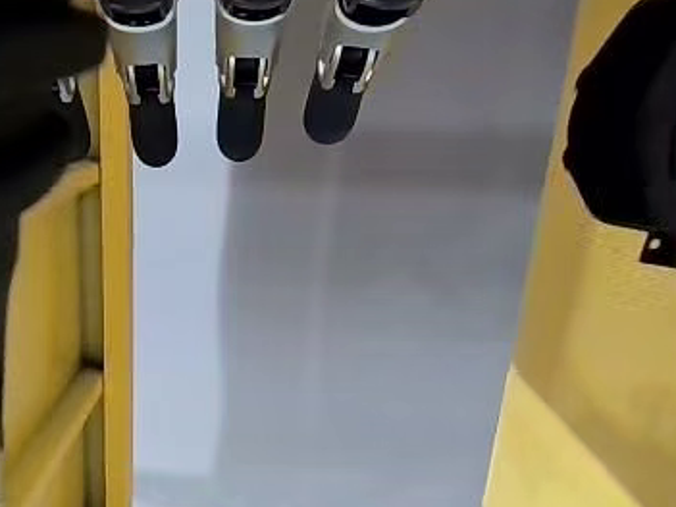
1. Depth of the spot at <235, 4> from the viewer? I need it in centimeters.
14.7 cm
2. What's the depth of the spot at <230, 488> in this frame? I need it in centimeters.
74.9 cm
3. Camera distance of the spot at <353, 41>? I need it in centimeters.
14.6 cm
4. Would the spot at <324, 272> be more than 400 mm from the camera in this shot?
yes
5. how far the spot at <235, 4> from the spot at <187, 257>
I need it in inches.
21.5 in
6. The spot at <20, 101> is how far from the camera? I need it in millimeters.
57 mm
